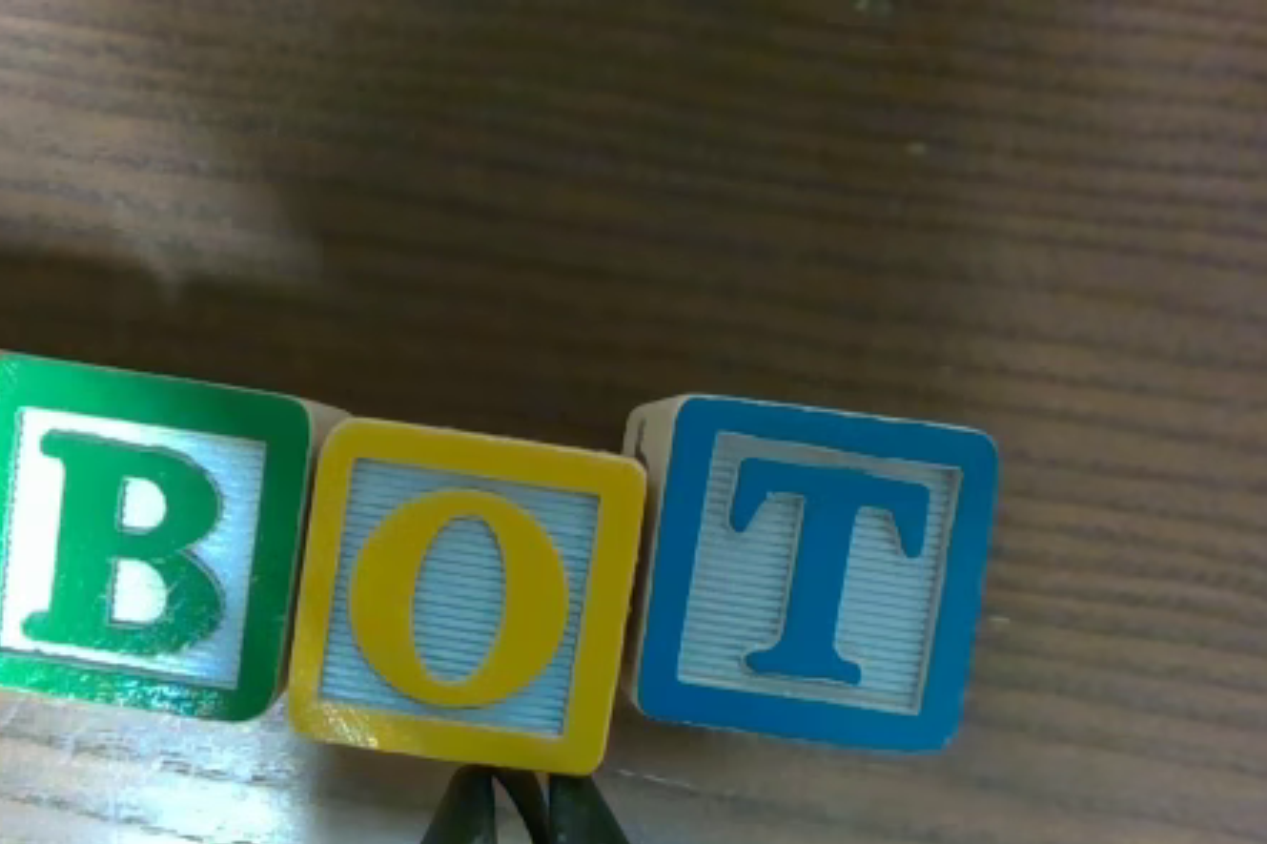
Could a parallel gripper set to 4 cm close around the cube at x=464, y=596?
A. Yes
B. No
A
Depth estimate for the cube at x=464, y=596, please.
A. 4 cm
B. 8 cm
B
